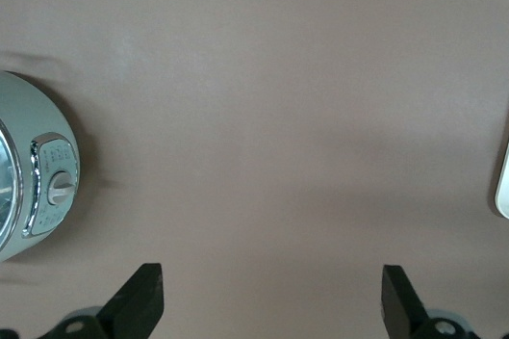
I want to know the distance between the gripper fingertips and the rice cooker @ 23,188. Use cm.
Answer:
36.2 centimetres
